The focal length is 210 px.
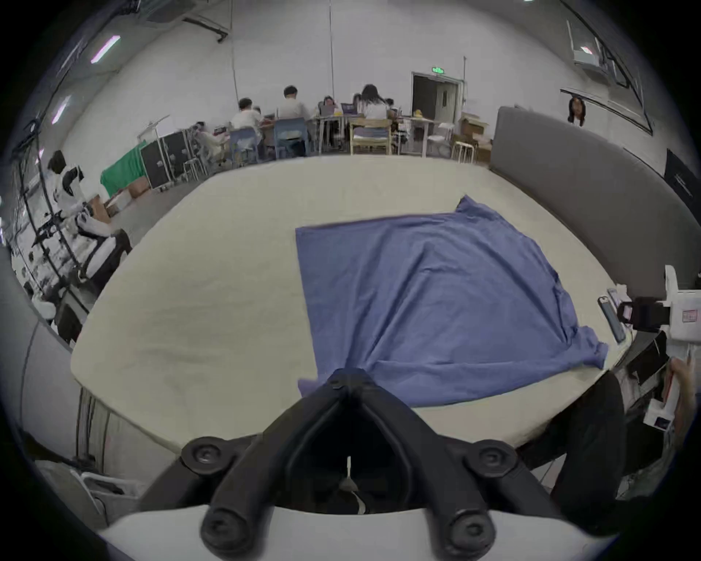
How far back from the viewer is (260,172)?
40.04 inches

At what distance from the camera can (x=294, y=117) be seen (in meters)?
2.20

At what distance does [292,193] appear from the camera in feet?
2.36

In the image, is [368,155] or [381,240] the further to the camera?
[368,155]

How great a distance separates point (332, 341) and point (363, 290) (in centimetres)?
11.0

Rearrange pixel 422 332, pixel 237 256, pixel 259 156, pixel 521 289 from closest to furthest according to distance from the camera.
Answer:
pixel 422 332 < pixel 521 289 < pixel 237 256 < pixel 259 156

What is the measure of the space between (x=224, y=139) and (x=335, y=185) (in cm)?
356.3

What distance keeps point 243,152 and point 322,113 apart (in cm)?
171.5

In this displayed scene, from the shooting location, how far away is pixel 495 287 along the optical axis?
1.184 ft

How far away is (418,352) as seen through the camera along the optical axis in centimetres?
28.1

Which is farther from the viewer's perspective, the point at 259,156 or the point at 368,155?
the point at 259,156

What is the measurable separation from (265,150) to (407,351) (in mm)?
3944

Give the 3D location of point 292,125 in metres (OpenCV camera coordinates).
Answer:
(-0.800, -2.154, 2.262)

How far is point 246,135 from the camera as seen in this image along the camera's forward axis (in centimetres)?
240.2

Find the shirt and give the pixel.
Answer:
(435, 295)

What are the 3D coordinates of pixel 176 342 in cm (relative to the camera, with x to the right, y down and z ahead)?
(-32.4, 11.4, 28.8)

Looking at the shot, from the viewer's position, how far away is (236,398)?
23.4cm

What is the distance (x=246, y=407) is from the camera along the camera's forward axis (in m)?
0.23
